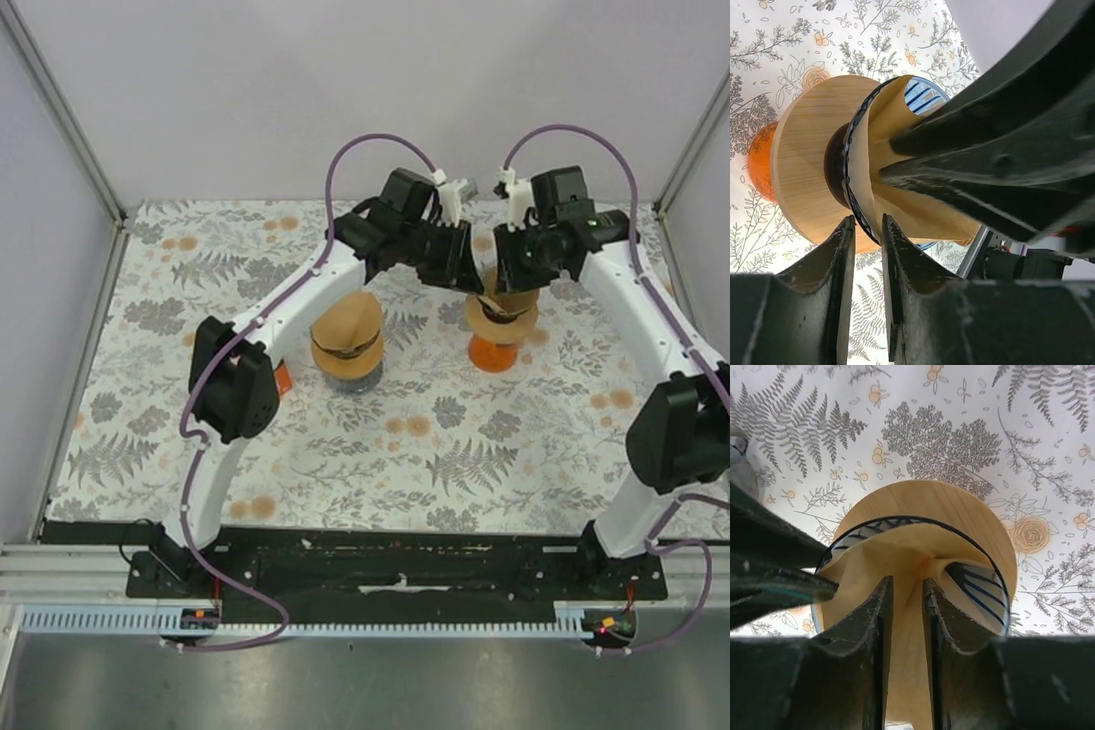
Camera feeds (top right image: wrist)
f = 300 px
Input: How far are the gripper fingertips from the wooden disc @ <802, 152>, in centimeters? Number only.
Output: 5.9
